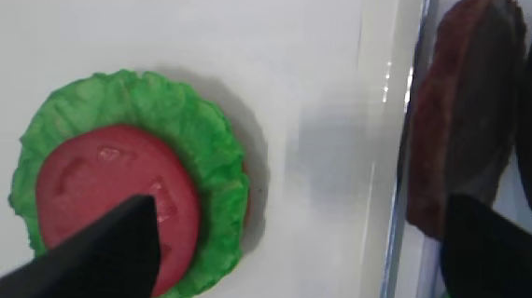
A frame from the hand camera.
With a tolerance of 3 cm, is the gripper pointed at the lettuce leaf at (164, 107)? (Y/N) N
